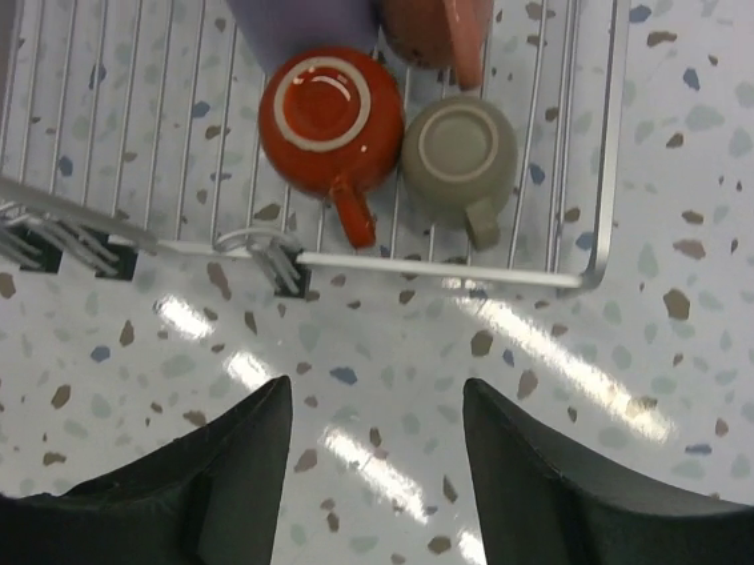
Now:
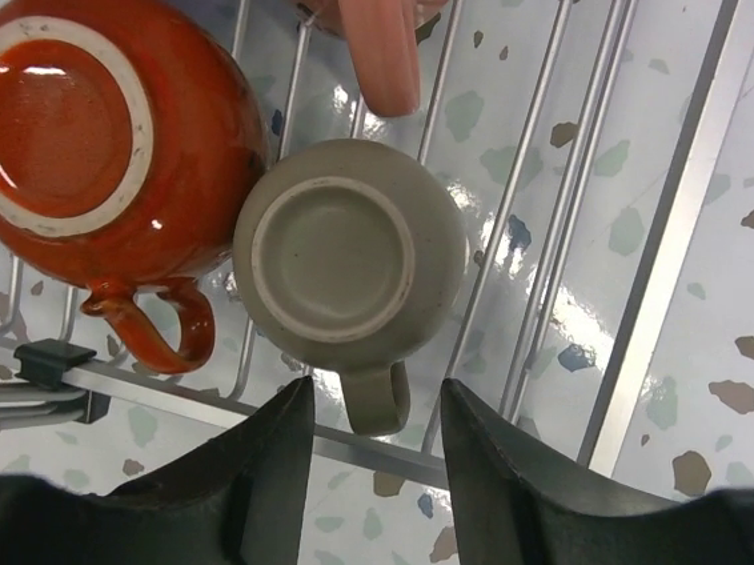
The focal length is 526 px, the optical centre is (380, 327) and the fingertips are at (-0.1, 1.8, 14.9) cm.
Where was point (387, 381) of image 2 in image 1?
[488, 208]
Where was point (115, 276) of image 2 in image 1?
[341, 175]
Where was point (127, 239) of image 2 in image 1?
[351, 154]
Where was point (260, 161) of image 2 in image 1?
[404, 125]
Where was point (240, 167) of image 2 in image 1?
[398, 124]
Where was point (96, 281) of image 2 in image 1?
[333, 177]
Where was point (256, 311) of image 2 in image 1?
[418, 176]
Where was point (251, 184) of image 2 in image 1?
[402, 134]
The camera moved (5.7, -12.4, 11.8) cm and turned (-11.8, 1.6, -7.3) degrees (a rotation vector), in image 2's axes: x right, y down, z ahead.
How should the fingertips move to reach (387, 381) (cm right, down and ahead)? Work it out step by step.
Same point in image 1: (488, 208)
Lens distortion: small
Corrected for the turn = (488, 208) rotated by (11.8, -1.6, 7.3) degrees = (502, 103)
Parallax in y = 103 - 381 = -278 px
Pixels from centre = 103 - 327 = -224 px
Depth = (focal length * move down - pixels from centre * move ahead) / parallax = (526 * (-12.4) - (-224) * 11.8) / (-278) = (-6522.4 - (-2643.2)) / (-278) = -3879.2 / (-278) = 14.0 cm
Right of the camera = (x - centre x) * depth / focal length = (387 - 380) * 14.0 / 526 = 0.2 cm
Down from the camera = (y - centre y) * depth / focal length = (381 - 327) * 14.0 / 526 = 1.4 cm
From the fingertips = (right, down, depth) - fingertips = (0.2, 1.4, 14.0) - (-0.1, 1.8, 14.9) = (0.3, -0.4, -0.9) cm
Between the fingers? yes
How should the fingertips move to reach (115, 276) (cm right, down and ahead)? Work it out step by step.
Same point in image 1: (341, 175)
Lens distortion: small
Corrected for the turn = (341, 175) rotated by (11.8, -1.6, 7.3) degrees = (351, 43)
Parallax in x = 351 - 115 = 236 px
Pixels from centre = 351 - 380 = -29 px
Depth = (focal length * move right - pixels from centre * move ahead) / parallax = (526 * 5.7 - (-29) * 11.8) / 236 = (2998.2 - (-342.2)) / 236 = 3340.4 / 236 = 14.2 cm
Right of the camera = (x - centre x) * depth / focal length = (115 - 380) * 14.2 / 526 = -7.2 cm
Down from the camera = (y - centre y) * depth / focal length = (276 - 327) * 14.2 / 526 = -1.4 cm
From the fingertips = (right, down, depth) - fingertips = (-7.2, -1.4, 14.2) - (-0.1, 1.8, 14.9) = (-7.1, -3.2, -0.7) cm
Between the fingers? no
